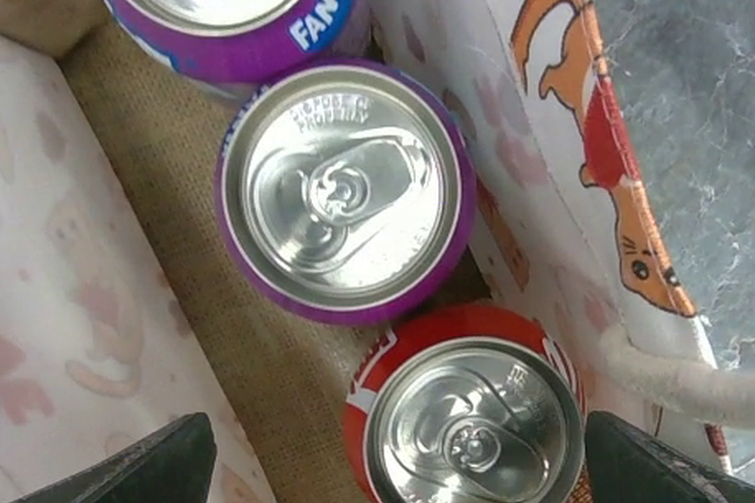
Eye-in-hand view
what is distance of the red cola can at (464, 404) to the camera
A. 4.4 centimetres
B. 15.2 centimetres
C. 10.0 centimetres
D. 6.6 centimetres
B
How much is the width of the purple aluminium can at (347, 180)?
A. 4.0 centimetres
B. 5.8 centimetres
B
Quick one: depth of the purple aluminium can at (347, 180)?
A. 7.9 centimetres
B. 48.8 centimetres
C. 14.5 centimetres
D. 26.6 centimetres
C
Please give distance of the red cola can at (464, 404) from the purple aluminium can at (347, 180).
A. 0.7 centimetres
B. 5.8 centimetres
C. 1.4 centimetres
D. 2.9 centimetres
B
